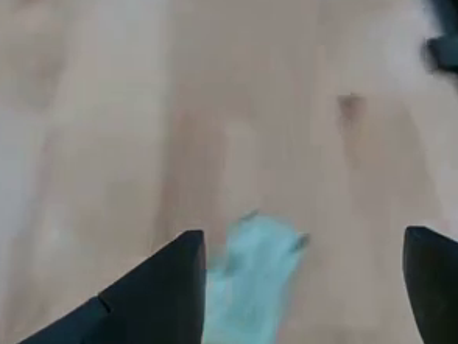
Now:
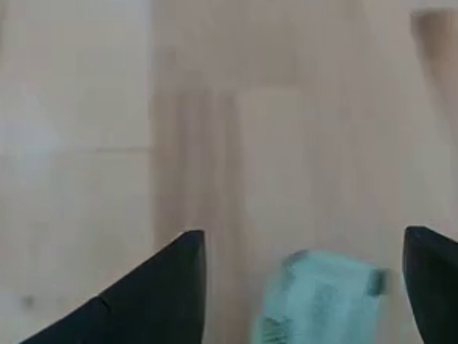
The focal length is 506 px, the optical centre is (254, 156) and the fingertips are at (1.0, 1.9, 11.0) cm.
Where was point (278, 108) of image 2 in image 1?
[245, 138]
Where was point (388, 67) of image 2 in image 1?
[319, 127]
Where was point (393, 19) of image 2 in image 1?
[324, 97]
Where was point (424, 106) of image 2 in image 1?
[340, 154]
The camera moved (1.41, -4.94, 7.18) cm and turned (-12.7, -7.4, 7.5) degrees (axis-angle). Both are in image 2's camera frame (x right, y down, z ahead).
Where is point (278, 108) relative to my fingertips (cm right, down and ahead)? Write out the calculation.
In image 1: (245, 138)
Lens distortion: small
Without the rotation = (245, 138) rotated by (12.7, 7.4, -7.5) degrees = (302, 20)
Disparity in y = 20 - 108 = -88 px
Pixels from centre = 20 - 156 = -136 px
Depth = (focal length * move down - pixels from centre * move ahead) / disparity = (506 * (-4.94) - (-136) * 7.18) / (-88) = (-2499.64 - (-976.48)) / (-88) = -1523.16 / (-88) = 17.3 cm
Right of the camera = (x - centre x) * depth / focal length = (278 - 254) * 17.3 / 506 = 0.8 cm
Down from the camera = (y - centre y) * depth / focal length = (108 - 156) * 17.3 / 506 = -1.6 cm
Offset = (right, down, depth) - fingertips = (0.8, -1.6, 17.3) - (1.0, 1.9, 11.0) = (-0.2, -3.5, 6.3) cm
Between the fingers? no
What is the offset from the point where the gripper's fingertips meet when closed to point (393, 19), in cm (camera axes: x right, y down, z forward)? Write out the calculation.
In image 1: (324, 97)
Lens distortion: small
Without the rotation = (324, 97) rotated by (12.7, 7.4, -7.5) degrees = (381, -39)
Disparity in y = -39 - 19 = -58 px
Pixels from centre = -39 - 156 = -195 px
Depth = (focal length * move down - pixels from centre * move ahead) / disparity = (506 * (-4.94) - (-195) * 7.18) / (-58) = (-2499.64 - (-1400.1)) / (-58) = -1099.54 / (-58) = 19.0 cm
Right of the camera = (x - centre x) * depth / focal length = (393 - 254) * 19.0 / 506 = 5.2 cm
Down from the camera = (y - centre y) * depth / focal length = (19 - 156) * 19.0 / 506 = -5.1 cm
Offset = (right, down, depth) - fingertips = (5.2, -5.1, 19.0) - (1.0, 1.9, 11.0) = (4.2, -7.0, 8.0) cm
Between the fingers? no
